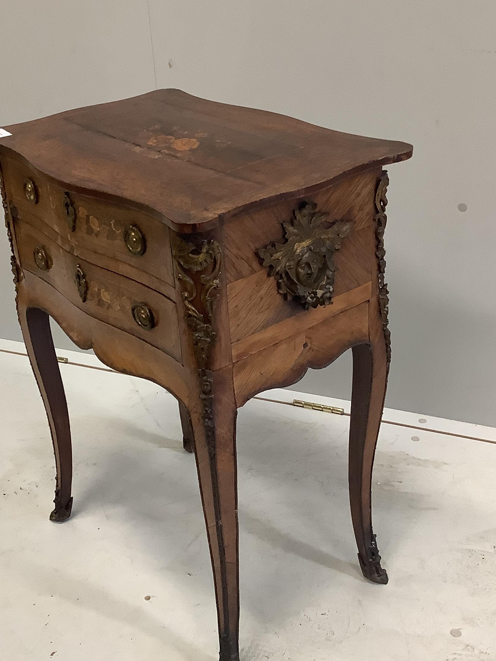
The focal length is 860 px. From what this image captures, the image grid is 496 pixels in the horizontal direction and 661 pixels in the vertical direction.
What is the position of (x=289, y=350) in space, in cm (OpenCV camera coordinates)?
(6, 3, 127)

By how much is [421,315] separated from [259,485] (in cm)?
51

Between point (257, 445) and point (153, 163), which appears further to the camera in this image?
point (257, 445)

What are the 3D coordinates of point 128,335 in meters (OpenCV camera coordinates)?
(-0.18, 0.01, 1.31)

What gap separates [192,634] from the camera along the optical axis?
149 cm

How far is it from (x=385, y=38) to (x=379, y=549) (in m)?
0.99

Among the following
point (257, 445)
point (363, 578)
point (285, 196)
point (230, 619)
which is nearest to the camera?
point (285, 196)

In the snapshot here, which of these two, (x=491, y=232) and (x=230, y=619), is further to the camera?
(x=491, y=232)

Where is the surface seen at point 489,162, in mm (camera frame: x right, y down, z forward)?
(475, -330, 1716)

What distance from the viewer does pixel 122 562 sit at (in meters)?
1.66

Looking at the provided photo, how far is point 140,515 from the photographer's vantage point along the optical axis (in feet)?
5.85

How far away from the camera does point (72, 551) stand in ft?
5.58

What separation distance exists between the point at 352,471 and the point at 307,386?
631mm

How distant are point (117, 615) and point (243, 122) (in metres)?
0.90

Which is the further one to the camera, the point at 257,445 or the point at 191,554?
the point at 257,445

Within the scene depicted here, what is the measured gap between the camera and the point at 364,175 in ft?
4.11

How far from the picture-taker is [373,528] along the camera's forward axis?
169 centimetres

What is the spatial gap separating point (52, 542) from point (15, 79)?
119cm

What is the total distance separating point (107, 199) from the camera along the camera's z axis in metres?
1.16

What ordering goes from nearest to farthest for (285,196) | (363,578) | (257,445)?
(285,196) < (363,578) < (257,445)

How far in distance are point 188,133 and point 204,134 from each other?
0.10 feet

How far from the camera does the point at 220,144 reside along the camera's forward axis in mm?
1320

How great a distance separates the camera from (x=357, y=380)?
1450 millimetres
